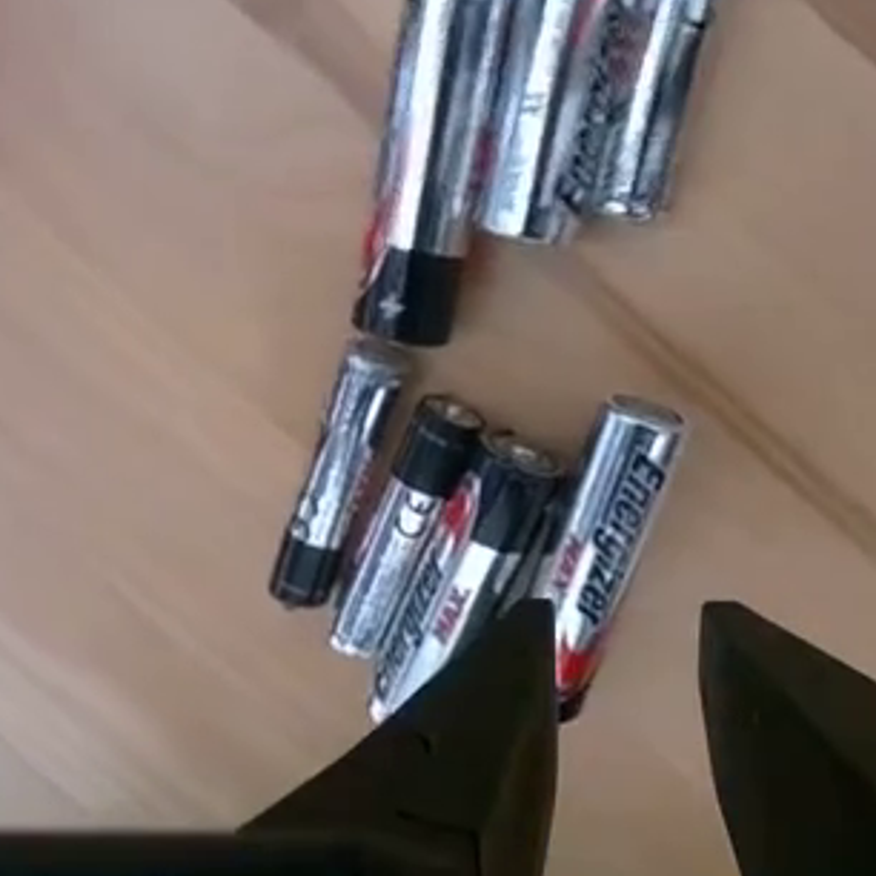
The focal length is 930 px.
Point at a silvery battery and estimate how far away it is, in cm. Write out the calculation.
Position in the image: (571, 35)
Edges: (501, 79), (616, 103)
Size in pixels = sqrt((616 - 501)^2 + (103 - 79)^2) = 117 px
True size ≈ 1.5 cm
Depth = focal length * true size / size in pixels = 930 * 1.5 / 117 = 11.9 cm
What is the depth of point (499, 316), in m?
0.135
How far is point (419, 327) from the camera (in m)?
0.128
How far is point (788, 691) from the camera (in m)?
0.083
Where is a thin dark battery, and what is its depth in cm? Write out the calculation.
Position in the image: (413, 247)
Edges: (385, 137), (481, 155)
Size in pixels = sqrt((481 - 385)^2 + (155 - 137)^2) = 98 px
True size ≈ 1.3 cm
Depth = focal length * true size / size in pixels = 930 * 1.3 / 98 = 12.3 cm
